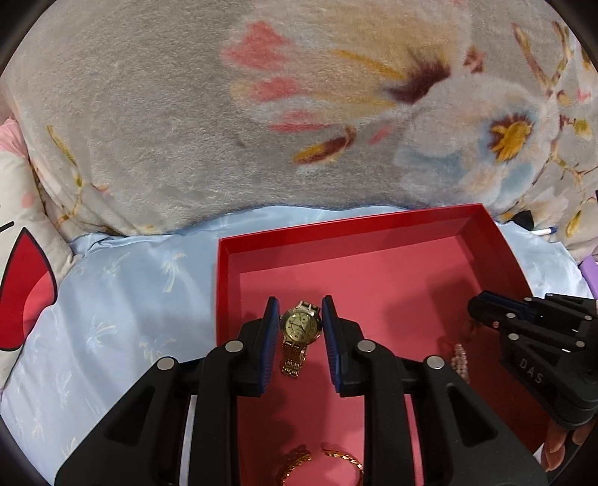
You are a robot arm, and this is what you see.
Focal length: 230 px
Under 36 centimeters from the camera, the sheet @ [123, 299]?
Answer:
Yep.
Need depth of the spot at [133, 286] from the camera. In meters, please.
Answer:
It's about 0.193 meters away.
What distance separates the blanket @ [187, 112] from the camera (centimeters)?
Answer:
Depth: 14.6 centimeters.
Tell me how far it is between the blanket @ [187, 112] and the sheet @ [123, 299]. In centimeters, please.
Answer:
Best guess: 18.9 centimeters.
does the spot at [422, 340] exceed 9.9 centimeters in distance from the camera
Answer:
Yep.
